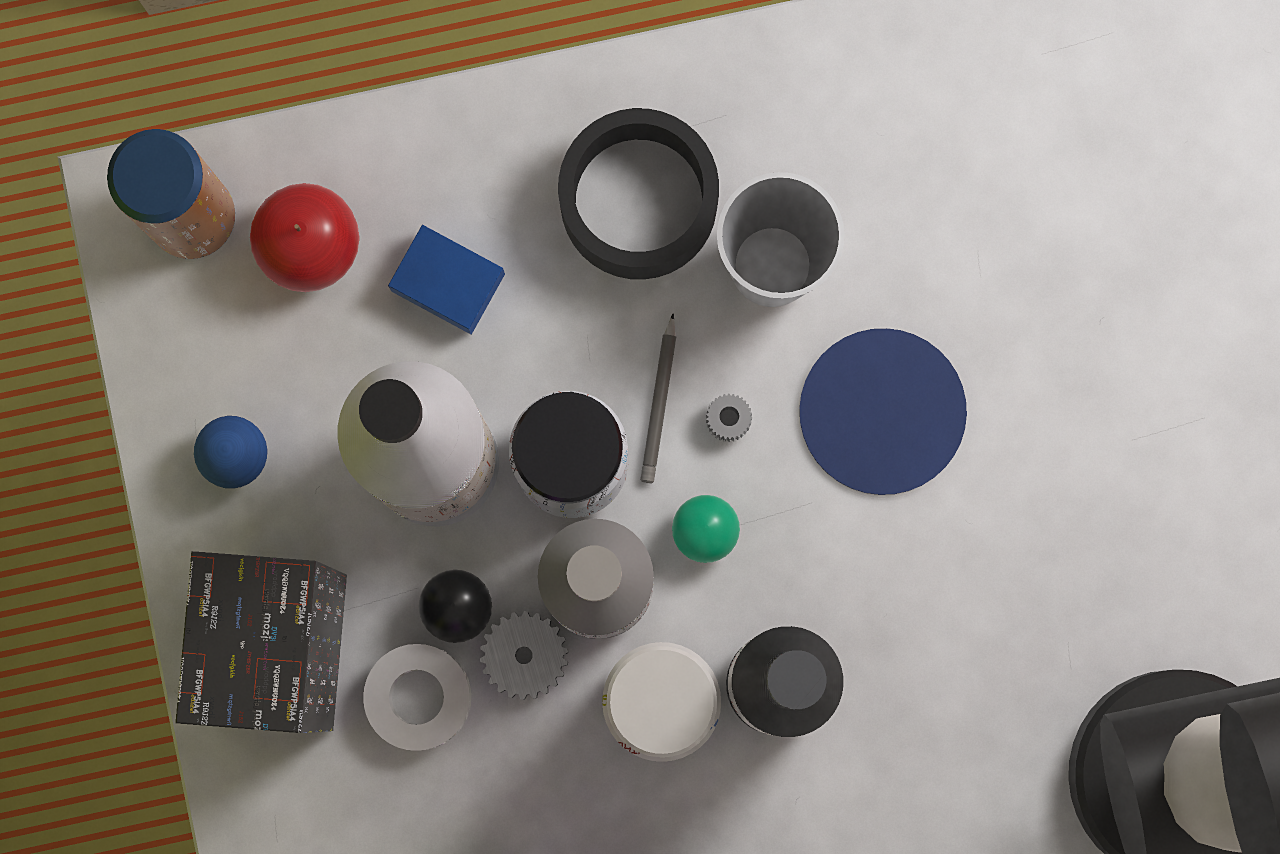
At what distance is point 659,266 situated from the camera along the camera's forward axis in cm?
166.9

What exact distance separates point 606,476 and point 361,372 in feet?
0.629

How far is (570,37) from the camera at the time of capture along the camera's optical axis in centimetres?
240.1

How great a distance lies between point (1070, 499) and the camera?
1695mm

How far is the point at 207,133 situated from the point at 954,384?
0.472 m

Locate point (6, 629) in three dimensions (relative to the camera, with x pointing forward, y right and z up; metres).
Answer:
(2.354, -0.522, -0.167)

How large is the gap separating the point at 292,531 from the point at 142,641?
698mm

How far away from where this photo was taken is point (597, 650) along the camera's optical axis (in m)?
1.687

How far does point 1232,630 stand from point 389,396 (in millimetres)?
569

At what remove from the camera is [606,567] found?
1555mm

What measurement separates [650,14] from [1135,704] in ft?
3.119

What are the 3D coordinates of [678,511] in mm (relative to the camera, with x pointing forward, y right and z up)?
(1669, 22, -49)

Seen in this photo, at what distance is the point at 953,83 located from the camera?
172.0 cm

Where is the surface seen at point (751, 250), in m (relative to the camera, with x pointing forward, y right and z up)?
(1.706, 0.067, 0.105)

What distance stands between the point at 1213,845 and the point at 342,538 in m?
0.541

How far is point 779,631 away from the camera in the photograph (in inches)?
60.75

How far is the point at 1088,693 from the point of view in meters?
1.684

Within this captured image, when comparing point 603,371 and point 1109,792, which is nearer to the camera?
point 1109,792

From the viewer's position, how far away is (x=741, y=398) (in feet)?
5.521
